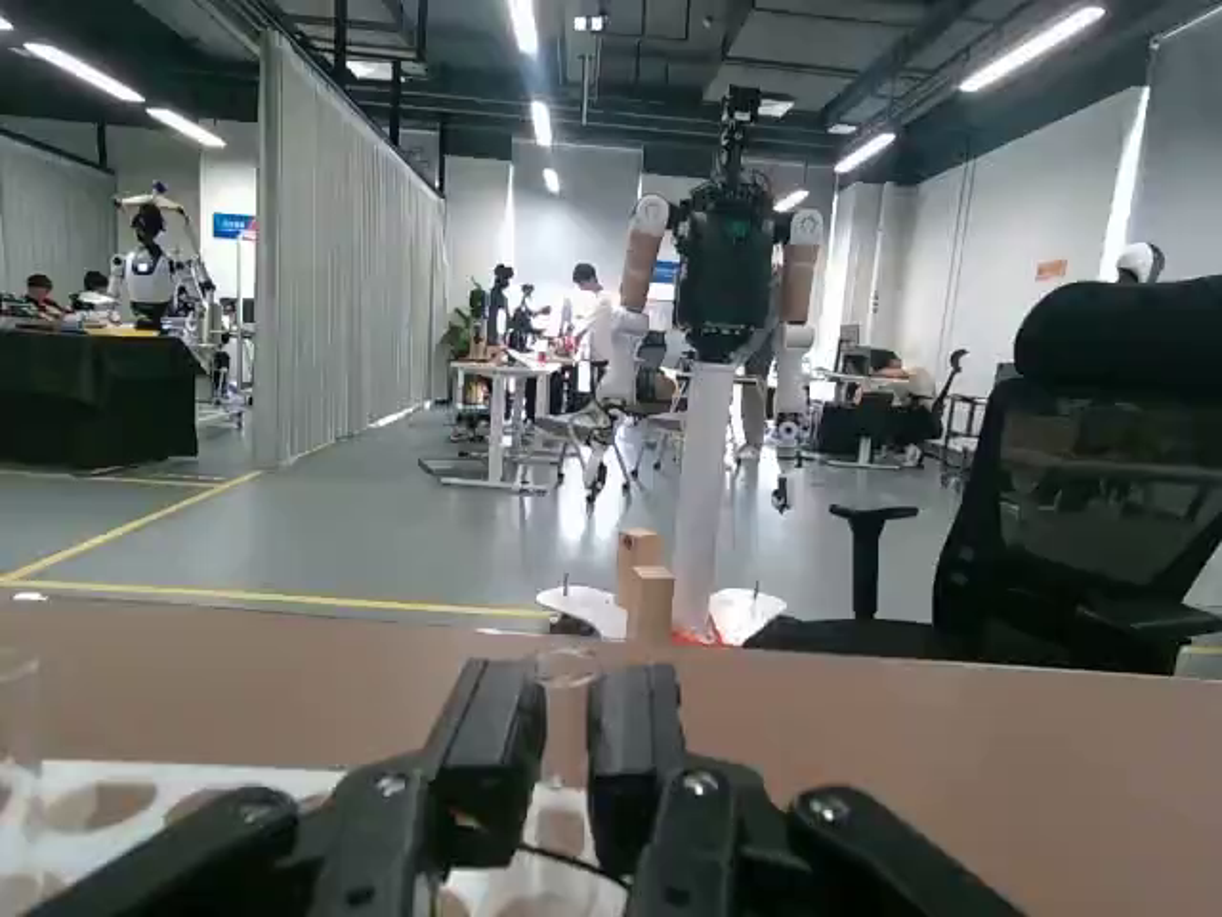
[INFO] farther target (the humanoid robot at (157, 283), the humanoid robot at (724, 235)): The humanoid robot at (157, 283)
